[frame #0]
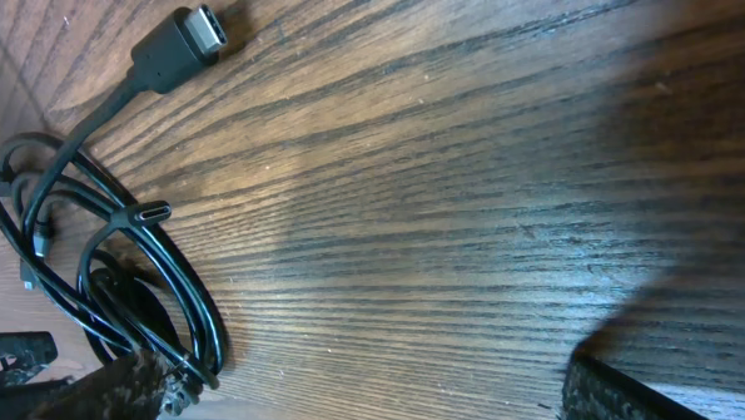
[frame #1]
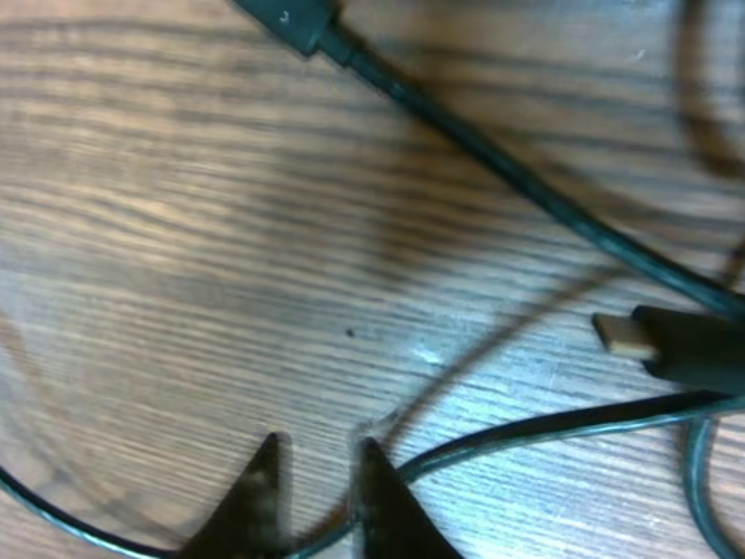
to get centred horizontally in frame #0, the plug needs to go right.
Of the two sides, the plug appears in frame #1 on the right.
